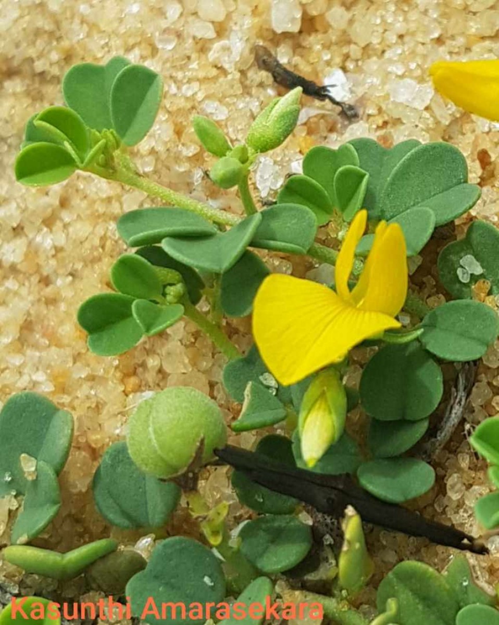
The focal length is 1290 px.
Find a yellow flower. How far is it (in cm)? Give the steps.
Location: (326, 313)
Endpoints: (262, 358), (405, 249)
Size in the image = sqrt((405 - 262)**2 + (358 - 249)**2) = 180 px
True size ~ 1.0 cm
Depth = focal length * true size / size in the image = 1290 * 1.0 / 180 = 7.2 cm
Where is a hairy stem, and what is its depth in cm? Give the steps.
Location: (167, 194)
Endpoints: (90, 168), (237, 222)
Size in the image = sqrt((237 - 90)**2 + (222 - 168)**2) = 157 px
True size ~ 1.1 cm
Depth = focal length * true size / size in the image = 1290 * 1.1 / 157 = 9.0 cm
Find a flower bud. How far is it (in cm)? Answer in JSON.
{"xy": [322, 415], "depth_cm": 7.6}
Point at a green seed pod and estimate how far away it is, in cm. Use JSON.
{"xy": [174, 431], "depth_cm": 7.5}
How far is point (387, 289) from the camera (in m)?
0.08
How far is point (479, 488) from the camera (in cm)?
8.5
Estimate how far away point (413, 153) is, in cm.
8.5
